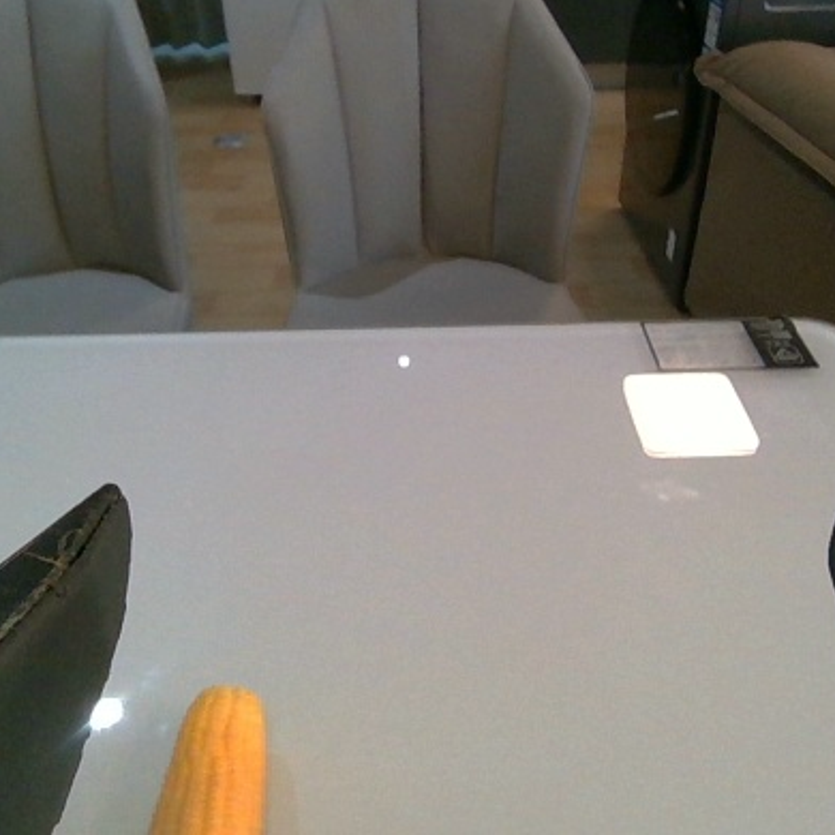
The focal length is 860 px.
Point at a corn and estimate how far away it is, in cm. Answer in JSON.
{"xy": [217, 776], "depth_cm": 37.0}
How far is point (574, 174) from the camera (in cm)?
118.5
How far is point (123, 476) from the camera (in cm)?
62.9
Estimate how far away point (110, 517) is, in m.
0.09
